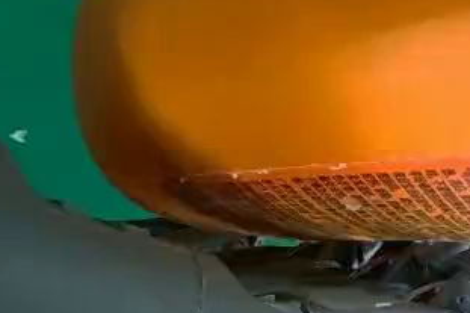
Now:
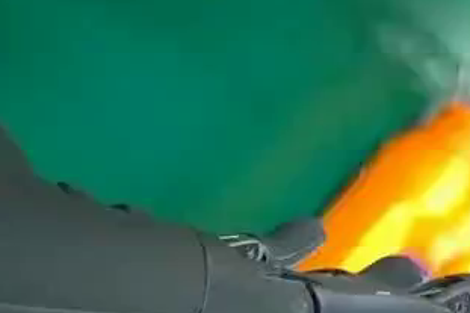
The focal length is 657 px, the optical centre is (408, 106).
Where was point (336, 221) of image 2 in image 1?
out of view
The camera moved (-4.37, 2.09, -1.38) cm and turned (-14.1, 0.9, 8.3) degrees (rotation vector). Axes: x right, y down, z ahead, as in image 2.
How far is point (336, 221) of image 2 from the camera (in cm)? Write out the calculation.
Match in image 1: out of view, so can't triangulate
Estimated depth ≈ 34.9 cm
